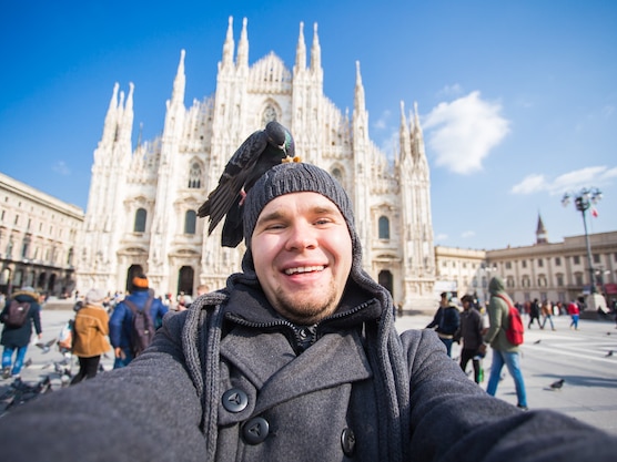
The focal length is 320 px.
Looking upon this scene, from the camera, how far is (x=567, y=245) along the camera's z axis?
34.5 m

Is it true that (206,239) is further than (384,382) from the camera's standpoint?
Yes

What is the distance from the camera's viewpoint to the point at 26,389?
3.60m

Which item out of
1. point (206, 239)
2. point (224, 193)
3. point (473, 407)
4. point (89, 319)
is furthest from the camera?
point (206, 239)

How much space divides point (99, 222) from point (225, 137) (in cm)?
893

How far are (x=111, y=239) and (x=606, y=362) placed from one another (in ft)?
69.7

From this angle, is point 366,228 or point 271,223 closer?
point 271,223

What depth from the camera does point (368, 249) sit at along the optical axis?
1961cm

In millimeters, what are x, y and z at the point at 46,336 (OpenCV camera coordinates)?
(-6633, 2661, 8095)

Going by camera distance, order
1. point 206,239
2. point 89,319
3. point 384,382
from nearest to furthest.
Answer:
point 384,382 → point 89,319 → point 206,239

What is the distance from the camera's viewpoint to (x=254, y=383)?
910 millimetres

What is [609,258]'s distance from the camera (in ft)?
106

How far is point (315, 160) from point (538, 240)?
47.9m

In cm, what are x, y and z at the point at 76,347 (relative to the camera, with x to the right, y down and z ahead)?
(-270, 135, 371)

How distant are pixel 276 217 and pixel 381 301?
502 millimetres

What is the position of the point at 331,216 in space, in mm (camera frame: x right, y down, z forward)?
(92, -59, 1286)

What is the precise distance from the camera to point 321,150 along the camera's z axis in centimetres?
2082

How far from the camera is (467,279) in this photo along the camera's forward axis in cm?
3953

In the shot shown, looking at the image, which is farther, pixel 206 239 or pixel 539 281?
pixel 539 281

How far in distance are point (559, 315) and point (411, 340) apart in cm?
3047

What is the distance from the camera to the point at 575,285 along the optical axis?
34.1 meters

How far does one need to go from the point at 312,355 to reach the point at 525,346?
9355 mm

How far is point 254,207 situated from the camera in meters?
1.37
